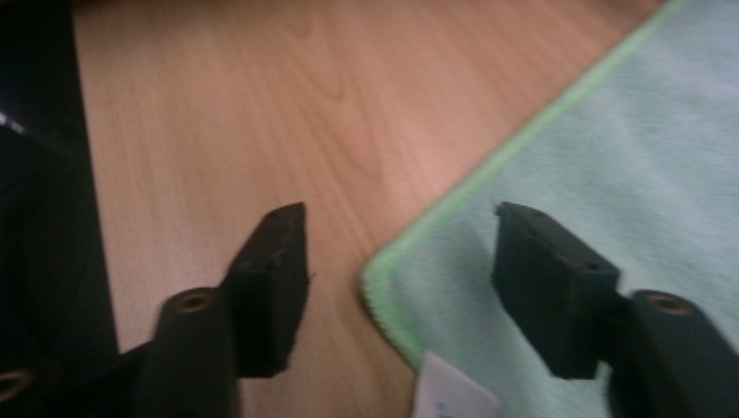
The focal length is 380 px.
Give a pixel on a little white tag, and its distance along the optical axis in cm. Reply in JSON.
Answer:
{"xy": [452, 392], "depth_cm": 10.7}

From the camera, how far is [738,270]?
11.4 centimetres

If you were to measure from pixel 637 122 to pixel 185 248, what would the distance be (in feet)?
0.551

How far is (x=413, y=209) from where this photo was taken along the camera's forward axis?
0.131 m

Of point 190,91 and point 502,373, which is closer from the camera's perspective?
point 502,373

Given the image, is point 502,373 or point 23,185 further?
point 23,185

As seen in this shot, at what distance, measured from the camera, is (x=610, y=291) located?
0.066 metres

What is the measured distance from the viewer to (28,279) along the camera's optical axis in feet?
0.436

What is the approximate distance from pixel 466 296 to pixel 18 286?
6.07 inches

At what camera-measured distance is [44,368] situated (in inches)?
4.72

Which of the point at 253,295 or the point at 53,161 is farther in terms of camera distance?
the point at 53,161

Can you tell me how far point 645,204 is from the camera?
0.409 feet

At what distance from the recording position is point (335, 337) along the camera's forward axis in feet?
0.382

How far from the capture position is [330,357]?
114 millimetres

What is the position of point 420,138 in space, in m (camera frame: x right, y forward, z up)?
(0.020, 0.141, 0.027)

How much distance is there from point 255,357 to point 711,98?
6.94 inches

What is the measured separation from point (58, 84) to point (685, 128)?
0.255 m

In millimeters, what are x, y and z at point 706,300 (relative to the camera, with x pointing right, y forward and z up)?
(101, 112, -27)
